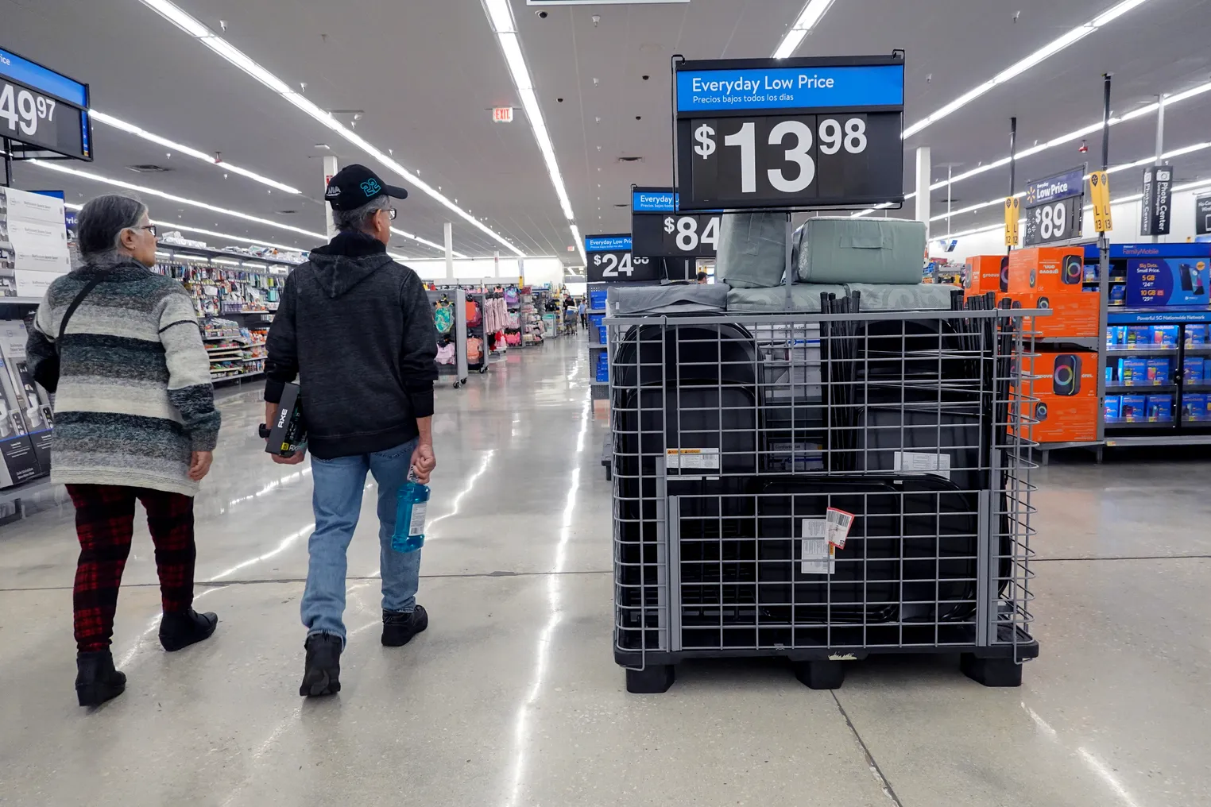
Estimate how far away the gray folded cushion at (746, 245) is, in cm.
271.1
